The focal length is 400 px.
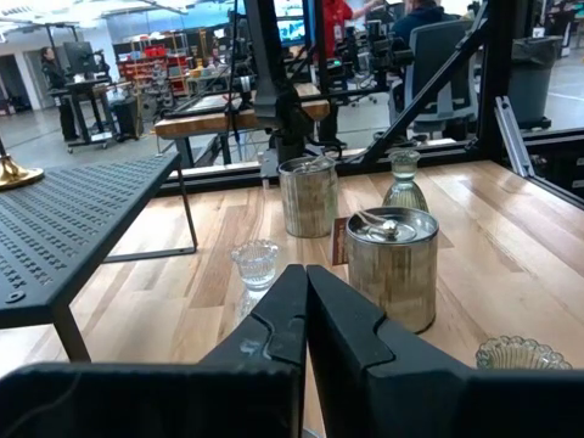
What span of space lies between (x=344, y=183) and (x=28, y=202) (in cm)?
50.2

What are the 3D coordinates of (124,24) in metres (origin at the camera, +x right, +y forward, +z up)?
(-1.741, 3.990, 2.018)

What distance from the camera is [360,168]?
0.763 meters

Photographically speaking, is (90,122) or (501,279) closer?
(501,279)

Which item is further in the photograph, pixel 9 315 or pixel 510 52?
pixel 510 52

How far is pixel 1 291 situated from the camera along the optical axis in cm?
21.8

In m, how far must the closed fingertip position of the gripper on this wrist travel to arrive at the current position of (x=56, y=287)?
0.176

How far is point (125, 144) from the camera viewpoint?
13.009 ft

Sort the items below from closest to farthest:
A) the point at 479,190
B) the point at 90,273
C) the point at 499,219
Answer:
the point at 90,273 → the point at 499,219 → the point at 479,190

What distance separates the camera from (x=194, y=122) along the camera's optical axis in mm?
785

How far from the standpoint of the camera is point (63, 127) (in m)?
4.049

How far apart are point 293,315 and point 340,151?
0.748 m

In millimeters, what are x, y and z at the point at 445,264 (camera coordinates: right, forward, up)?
(173, 453, -52)

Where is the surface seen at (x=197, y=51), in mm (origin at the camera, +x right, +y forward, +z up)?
(-986, 4054, 1742)

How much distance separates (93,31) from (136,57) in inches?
21.22

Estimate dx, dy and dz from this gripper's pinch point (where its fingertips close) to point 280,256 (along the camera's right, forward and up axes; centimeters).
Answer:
(-1.9, 39.8, -2.8)

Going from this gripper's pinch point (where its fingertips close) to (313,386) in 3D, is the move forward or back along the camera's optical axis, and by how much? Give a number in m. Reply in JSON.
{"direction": "forward", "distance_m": 0.177}

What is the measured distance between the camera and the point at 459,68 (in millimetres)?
688

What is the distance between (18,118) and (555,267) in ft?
17.195

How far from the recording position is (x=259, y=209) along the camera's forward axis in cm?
65.0

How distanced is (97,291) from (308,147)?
45.4 cm

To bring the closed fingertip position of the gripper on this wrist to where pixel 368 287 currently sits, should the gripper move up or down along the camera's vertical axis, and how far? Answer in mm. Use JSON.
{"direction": "down", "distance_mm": 39}

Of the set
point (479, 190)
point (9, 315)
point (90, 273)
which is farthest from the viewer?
point (479, 190)

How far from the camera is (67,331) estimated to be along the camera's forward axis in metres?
0.212

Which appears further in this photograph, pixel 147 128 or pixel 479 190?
pixel 147 128

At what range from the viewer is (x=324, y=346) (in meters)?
0.082

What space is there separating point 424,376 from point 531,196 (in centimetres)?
65.0
